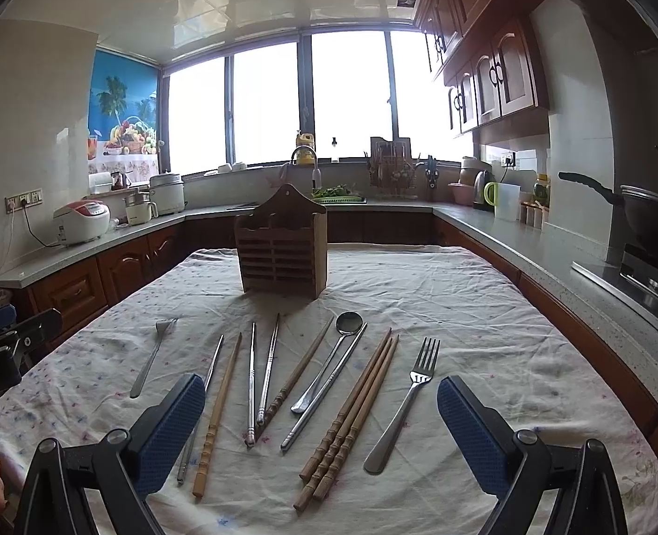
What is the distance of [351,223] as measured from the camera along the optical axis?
1.484 m

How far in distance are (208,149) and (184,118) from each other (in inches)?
17.03

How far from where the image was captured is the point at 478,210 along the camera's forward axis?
1382 millimetres

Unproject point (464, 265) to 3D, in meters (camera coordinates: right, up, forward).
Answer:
(0.309, 0.009, 0.606)

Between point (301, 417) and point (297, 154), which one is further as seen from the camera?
point (297, 154)

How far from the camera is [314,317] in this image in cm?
40.7

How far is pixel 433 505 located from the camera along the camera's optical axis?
132 millimetres

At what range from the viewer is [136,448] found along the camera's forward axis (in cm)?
5.2

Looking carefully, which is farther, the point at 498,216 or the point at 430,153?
the point at 430,153

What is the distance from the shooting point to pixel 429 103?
6.152 ft

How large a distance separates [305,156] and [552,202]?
1579 millimetres

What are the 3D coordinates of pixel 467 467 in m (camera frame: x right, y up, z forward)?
(0.106, -0.145, 0.157)

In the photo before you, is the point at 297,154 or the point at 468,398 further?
the point at 297,154

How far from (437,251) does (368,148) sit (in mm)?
1568

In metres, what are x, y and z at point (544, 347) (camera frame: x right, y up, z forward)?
(0.283, -0.096, 0.287)

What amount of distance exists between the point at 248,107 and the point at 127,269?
1.661 meters

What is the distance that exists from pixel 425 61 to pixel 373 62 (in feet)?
1.337

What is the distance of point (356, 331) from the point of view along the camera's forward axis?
0.364 meters

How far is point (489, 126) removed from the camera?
1.241 meters

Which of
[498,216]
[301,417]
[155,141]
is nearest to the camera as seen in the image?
[301,417]

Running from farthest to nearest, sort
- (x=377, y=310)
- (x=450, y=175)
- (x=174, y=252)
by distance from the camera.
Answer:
(x=450, y=175) > (x=174, y=252) > (x=377, y=310)

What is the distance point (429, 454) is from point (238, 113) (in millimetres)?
2544

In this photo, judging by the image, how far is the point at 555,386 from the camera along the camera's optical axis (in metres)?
0.220
